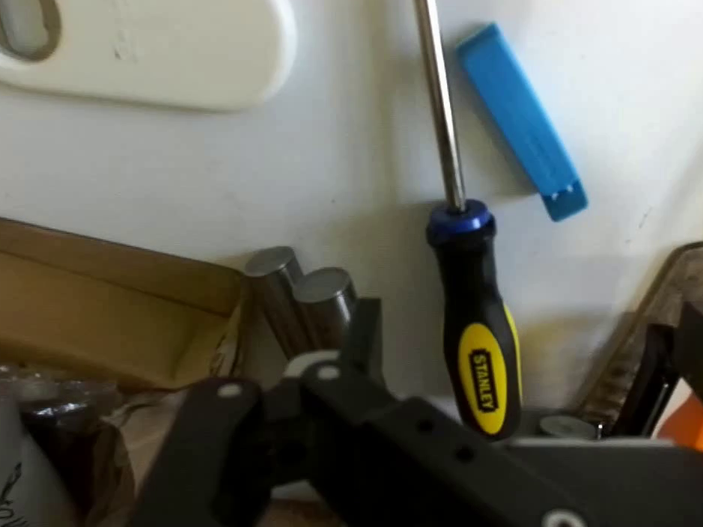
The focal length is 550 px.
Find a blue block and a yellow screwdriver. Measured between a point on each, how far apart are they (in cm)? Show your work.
Blue block: pixel (521, 123), depth ≈ 15.9 cm
Yellow screwdriver: pixel (482, 346), depth ≈ 18.4 cm
Difference in the image plane ≈ 6.9 cm
Depth difference = 18.4 − 15.9 = 2.5 cm
Straight-line distance = √(difference in the image plane² + depth difference²) = √(6.9² + 2.5²) = 7.3 cm
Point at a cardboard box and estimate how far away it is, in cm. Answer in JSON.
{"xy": [90, 294], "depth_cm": 19.6}
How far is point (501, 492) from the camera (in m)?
0.074
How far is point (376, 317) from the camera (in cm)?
14.4
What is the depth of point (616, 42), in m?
0.154
